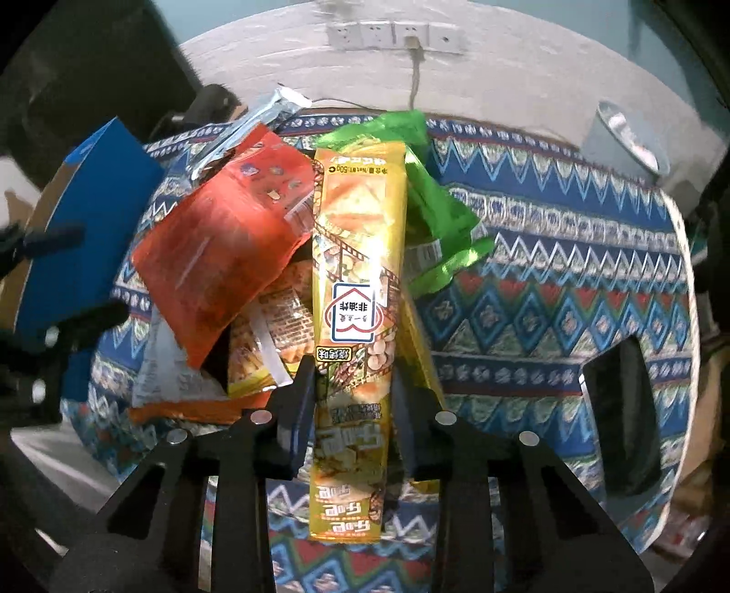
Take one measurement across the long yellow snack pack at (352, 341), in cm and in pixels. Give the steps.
Physical size ≈ 3.2 cm
Endpoints: (315, 340), (395, 343)
Size in pixels = √((395 − 315)² + (343 − 340)²) = 80 px
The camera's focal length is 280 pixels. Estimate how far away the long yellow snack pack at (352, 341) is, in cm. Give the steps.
Depth = focal length × physical size ÷ size in pixels = 280 × 3.2 ÷ 80 = 11.2 cm
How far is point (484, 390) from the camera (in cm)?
16.6
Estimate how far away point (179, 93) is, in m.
0.609
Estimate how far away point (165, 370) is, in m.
0.140
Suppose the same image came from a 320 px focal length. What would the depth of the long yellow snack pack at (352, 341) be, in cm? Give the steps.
Depth = focal length × physical size ÷ size in pixels = 320 × 3.2 ÷ 80 = 12.8 cm
